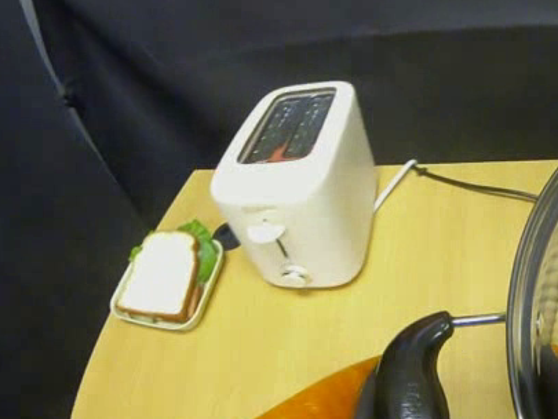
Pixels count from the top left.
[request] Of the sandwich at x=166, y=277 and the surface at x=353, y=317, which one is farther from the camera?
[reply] the sandwich at x=166, y=277
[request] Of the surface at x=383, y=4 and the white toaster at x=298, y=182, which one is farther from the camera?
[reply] the surface at x=383, y=4
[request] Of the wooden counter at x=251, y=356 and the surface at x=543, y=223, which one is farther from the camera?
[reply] the wooden counter at x=251, y=356
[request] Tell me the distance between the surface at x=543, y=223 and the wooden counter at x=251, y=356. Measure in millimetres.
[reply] 353 millimetres
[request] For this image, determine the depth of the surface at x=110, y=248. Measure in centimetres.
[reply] 81.3 centimetres
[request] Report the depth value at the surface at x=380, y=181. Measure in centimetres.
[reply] 56.9 centimetres
